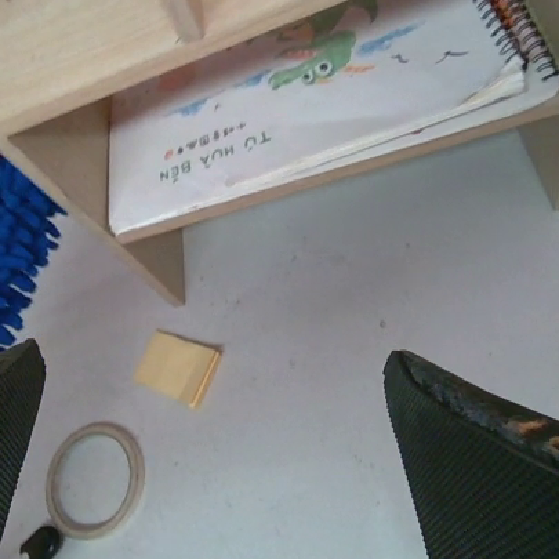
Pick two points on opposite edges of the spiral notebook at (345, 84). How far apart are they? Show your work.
Physical span ≈ 29.7 cm
Opposite edges: (110, 171), (529, 18)
Span in the image = √((529 − 110)² + (171 − 18)²) = 446 px
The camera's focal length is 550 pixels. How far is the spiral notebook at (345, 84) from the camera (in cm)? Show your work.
Distance from the camera = focal length × physical span / span in the image = 550 × 29.7 / 446 = 36.6 cm
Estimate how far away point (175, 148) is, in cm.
40.1
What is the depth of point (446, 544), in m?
0.11
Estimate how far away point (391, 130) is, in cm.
33.5
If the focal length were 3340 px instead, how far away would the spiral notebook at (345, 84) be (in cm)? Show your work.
Distance from the camera = focal length × physical span / span in the image = 3340 × 29.7 / 446 = 222.4 cm
